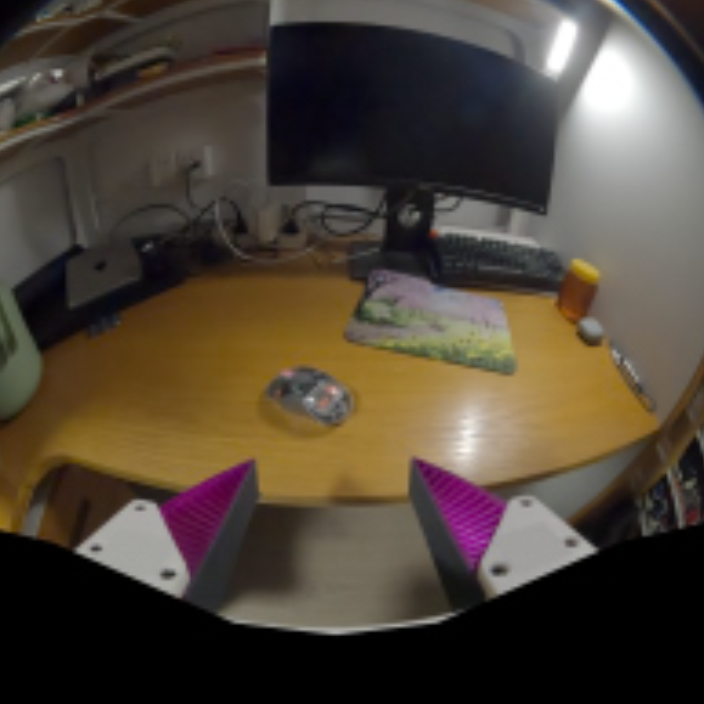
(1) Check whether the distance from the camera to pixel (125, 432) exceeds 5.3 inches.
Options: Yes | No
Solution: Yes
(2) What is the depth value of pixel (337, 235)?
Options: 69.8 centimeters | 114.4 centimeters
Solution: 69.8 centimeters
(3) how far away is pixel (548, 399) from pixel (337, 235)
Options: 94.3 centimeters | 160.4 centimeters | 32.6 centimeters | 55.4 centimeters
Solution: 55.4 centimeters
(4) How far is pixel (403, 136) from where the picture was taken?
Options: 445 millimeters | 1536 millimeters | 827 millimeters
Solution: 445 millimeters
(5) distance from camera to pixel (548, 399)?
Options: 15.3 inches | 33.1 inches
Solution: 15.3 inches
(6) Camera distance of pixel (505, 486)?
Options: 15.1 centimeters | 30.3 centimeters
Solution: 30.3 centimeters
